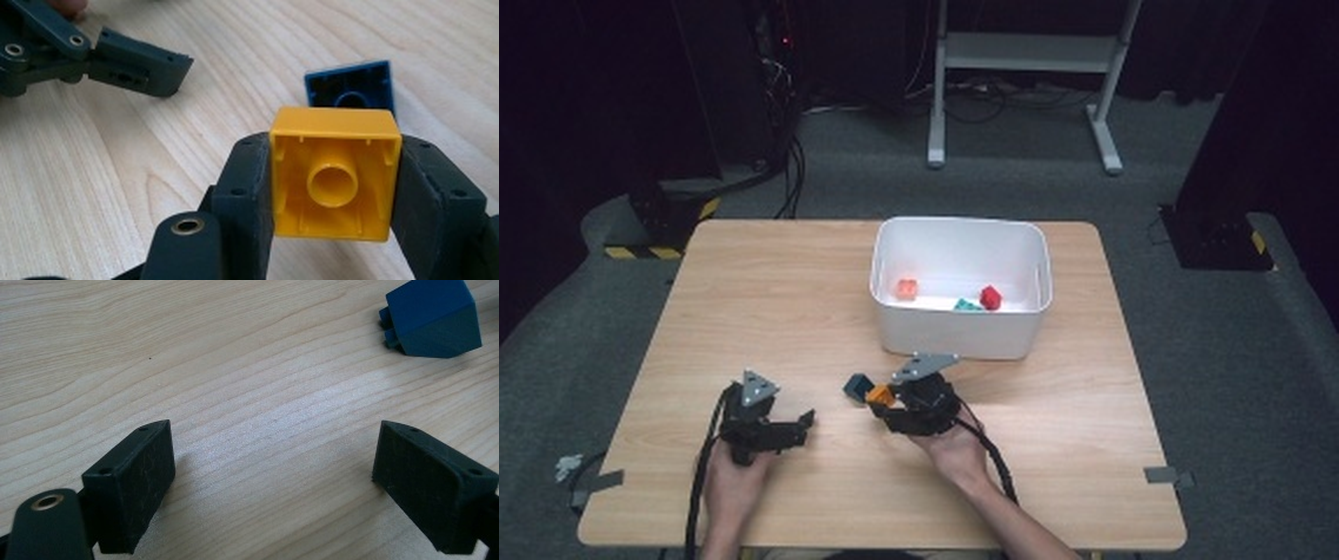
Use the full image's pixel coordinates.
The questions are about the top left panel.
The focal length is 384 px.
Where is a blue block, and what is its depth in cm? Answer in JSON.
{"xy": [353, 87], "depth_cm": 14.5}
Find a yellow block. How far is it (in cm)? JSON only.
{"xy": [333, 173], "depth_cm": 10.2}
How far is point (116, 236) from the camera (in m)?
0.15
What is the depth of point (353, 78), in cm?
14.3
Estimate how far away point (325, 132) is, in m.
0.10
